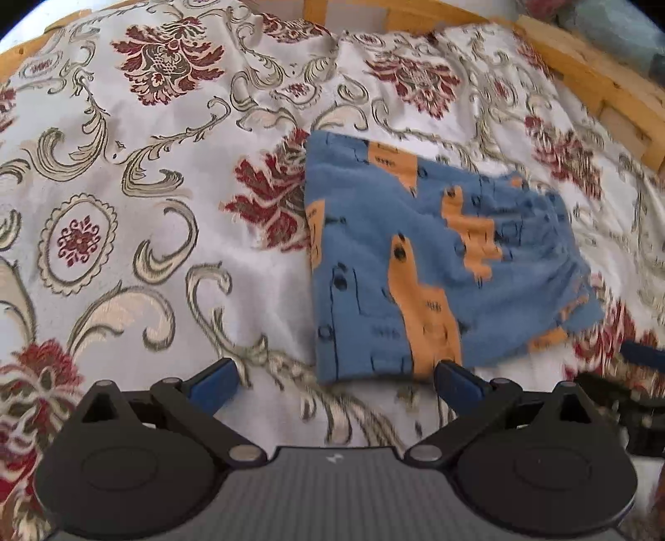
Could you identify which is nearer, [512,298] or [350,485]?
[350,485]

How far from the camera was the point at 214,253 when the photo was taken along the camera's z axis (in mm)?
186

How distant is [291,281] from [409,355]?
83 millimetres

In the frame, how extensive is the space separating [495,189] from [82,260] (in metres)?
0.31

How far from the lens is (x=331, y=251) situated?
6.57 inches

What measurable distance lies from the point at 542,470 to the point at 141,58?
0.46m

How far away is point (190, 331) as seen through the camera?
155 millimetres

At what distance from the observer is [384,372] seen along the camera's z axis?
139mm

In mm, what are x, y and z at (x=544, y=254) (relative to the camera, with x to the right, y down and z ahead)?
(158, -26, 194)

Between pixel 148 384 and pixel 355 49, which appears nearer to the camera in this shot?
pixel 148 384

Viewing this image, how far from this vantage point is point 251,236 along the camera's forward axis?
0.677 feet

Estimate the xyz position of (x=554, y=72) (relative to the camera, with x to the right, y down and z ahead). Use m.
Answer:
(0.527, -0.522, 0.461)

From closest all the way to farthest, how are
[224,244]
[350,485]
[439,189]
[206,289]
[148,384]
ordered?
[350,485]
[148,384]
[206,289]
[224,244]
[439,189]

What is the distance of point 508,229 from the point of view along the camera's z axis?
20.5 centimetres

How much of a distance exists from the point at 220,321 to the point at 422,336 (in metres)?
0.11

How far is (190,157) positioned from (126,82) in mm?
160

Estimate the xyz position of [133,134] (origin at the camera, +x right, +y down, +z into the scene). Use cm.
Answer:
(-20.0, -15.2, 22.7)

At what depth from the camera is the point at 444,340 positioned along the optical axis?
6.02 inches

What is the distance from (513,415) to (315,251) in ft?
0.42

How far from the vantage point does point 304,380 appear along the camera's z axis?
0.14m

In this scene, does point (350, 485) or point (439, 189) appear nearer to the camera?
point (350, 485)

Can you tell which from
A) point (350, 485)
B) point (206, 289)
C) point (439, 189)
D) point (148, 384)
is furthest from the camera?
point (439, 189)

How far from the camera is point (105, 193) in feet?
0.61
